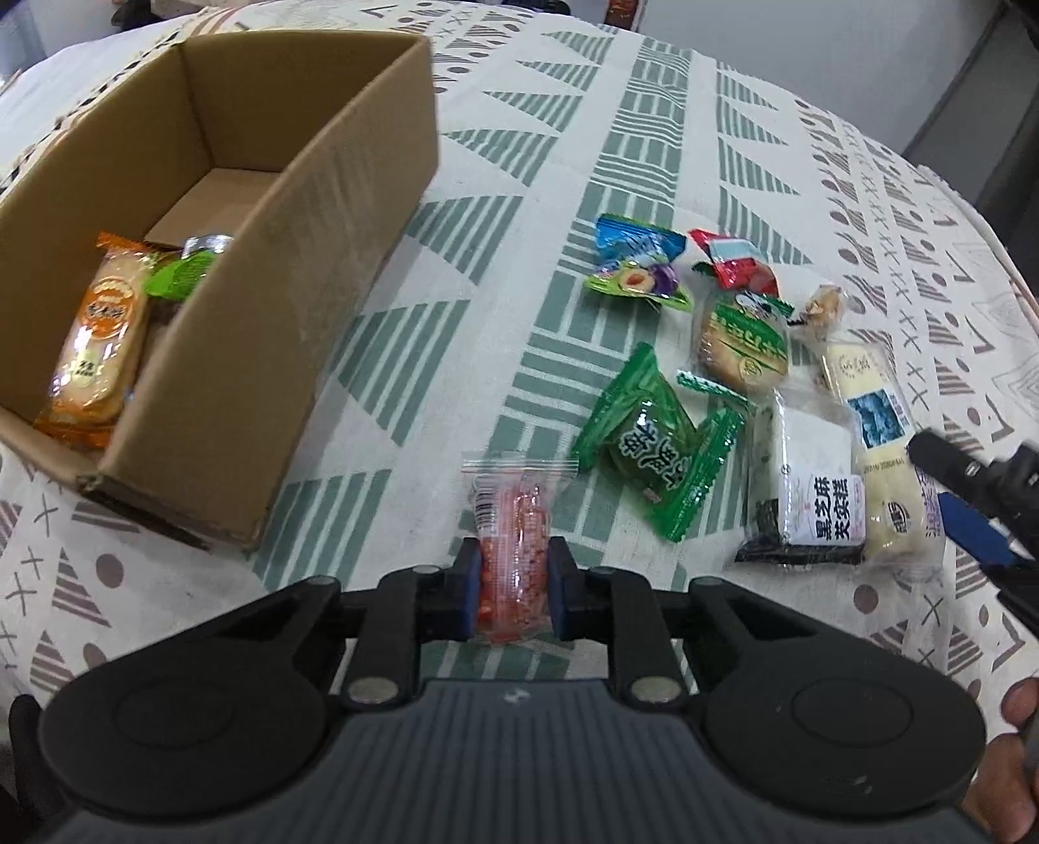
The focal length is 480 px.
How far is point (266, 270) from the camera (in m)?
0.11
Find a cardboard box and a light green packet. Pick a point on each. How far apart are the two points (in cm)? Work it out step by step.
Cardboard box: pixel (265, 171), depth ≈ 21.8 cm
Light green packet: pixel (640, 420), depth ≈ 15.6 cm
Offset across the image ≈ 23.3 cm
Depth offset = 21.8 - 15.6 = 6.2 cm
Distance = √(offset across the image² + depth offset²) = √(23.3² + 6.2²) = 24.1 cm
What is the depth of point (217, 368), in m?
0.10
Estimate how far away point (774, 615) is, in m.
0.08
